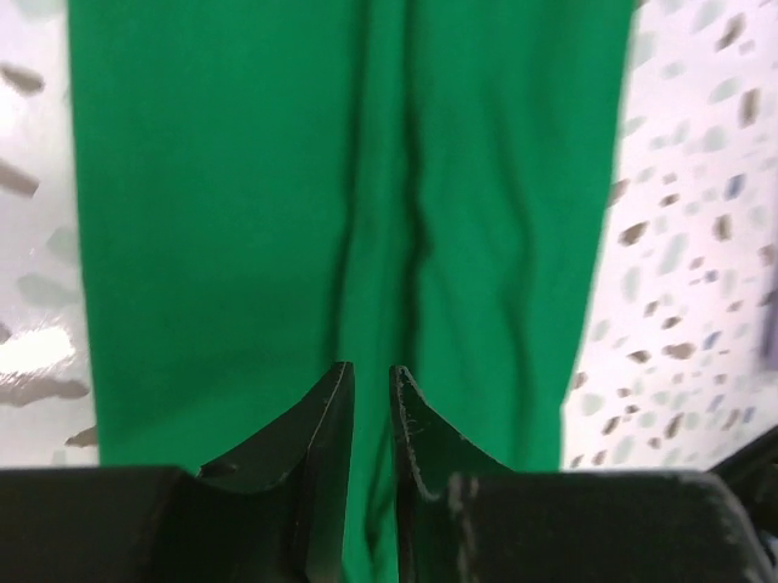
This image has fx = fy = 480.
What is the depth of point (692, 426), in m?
0.342
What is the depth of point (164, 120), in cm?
14.7
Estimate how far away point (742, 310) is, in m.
0.330
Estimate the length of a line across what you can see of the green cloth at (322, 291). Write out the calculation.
Actual size ≈ 21.8 cm
Edge pixels: (86, 291), (587, 291)
Apparent size = 587 - 86 = 501 px
